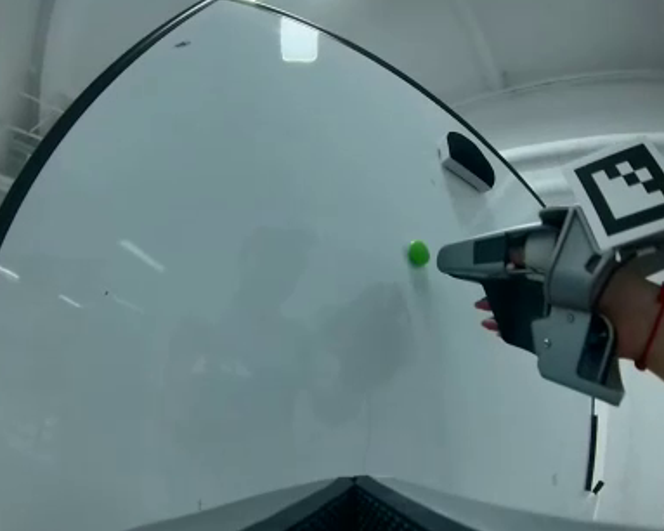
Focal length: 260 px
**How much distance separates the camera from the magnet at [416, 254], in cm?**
28.9 cm

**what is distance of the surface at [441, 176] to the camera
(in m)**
0.390 m

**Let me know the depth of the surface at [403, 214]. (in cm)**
31.0 cm

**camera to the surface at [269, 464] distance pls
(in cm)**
14.8 cm

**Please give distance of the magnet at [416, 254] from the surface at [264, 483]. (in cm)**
26.6 cm

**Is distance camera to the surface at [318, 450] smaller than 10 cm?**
no

